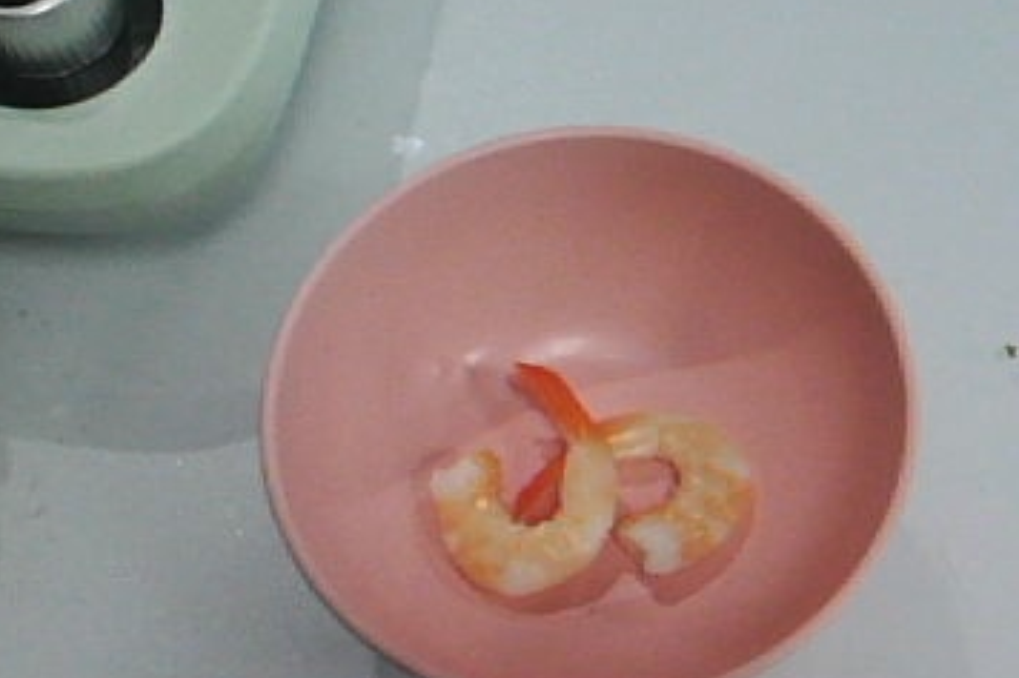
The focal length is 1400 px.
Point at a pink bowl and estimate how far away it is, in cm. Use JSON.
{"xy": [642, 261], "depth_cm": 33.3}
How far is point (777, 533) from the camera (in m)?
0.316
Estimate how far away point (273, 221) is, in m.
0.378
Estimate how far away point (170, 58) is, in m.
0.327
